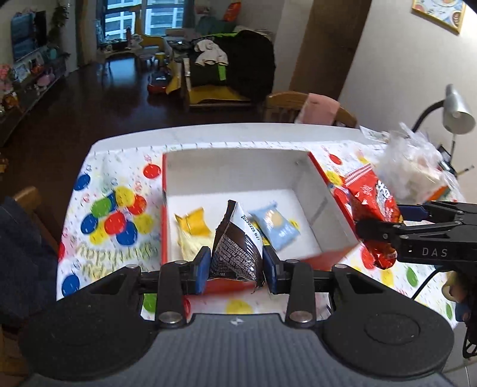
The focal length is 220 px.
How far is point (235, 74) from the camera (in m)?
1.756
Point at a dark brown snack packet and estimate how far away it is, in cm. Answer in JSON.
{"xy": [235, 250], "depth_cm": 12.8}
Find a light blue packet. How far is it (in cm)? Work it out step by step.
Position in the image: (276, 225)
Edges: (264, 207), (289, 244)
Size in pixels = sqrt((289 - 264)^2 + (244 - 207)^2) = 45 px
Real size: about 8.2 cm
Distance from the camera = focal length * real size / size in pixels = 220 * 8.2 / 45 = 40.1 cm
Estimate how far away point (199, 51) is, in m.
1.645
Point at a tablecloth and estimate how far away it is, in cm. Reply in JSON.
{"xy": [113, 214], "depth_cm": 37.6}
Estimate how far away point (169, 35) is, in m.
3.319
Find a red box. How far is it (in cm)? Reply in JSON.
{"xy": [316, 190], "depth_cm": 40.4}
